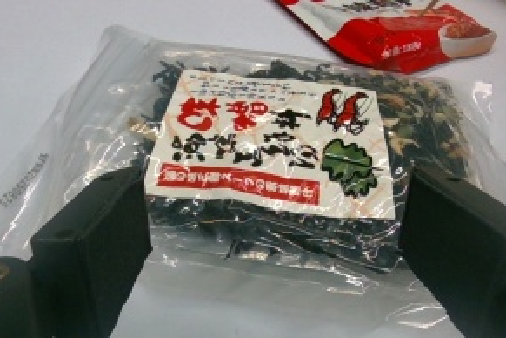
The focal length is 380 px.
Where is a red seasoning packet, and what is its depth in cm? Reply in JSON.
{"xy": [397, 35], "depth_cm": 28.1}
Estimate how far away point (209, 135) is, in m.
0.200
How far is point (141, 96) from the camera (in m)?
0.225
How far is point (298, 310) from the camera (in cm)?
16.9
